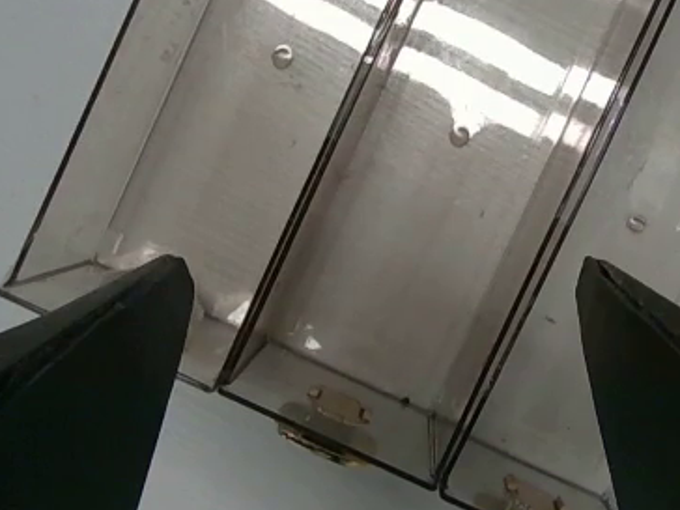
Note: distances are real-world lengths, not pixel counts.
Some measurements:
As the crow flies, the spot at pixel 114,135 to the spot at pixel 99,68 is 28 mm.
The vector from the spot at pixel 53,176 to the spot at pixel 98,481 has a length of 223 mm.
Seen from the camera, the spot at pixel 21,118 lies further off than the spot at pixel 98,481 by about 195 mm.
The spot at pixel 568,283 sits 296 mm from the camera.
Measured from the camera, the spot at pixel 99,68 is 305 mm away.
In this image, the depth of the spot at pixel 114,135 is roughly 308 mm.
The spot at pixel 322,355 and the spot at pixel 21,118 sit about 158 mm from each other.
